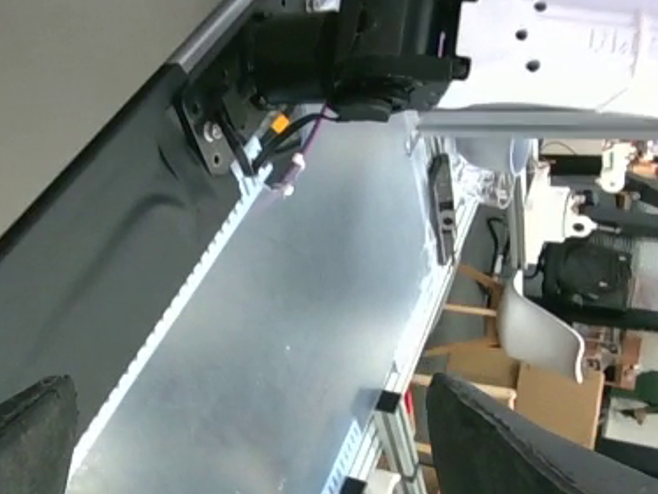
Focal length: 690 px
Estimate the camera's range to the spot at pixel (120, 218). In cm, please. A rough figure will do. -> 40 centimetres.
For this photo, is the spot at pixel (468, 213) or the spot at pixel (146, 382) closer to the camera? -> The spot at pixel (146, 382).
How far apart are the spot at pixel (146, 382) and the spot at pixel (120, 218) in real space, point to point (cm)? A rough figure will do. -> 11 centimetres.
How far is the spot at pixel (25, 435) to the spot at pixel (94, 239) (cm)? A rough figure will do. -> 28 centimetres.
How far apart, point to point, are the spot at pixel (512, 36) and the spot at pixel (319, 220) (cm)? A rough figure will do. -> 26 centimetres.
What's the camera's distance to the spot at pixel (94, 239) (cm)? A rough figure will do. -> 38 centimetres.
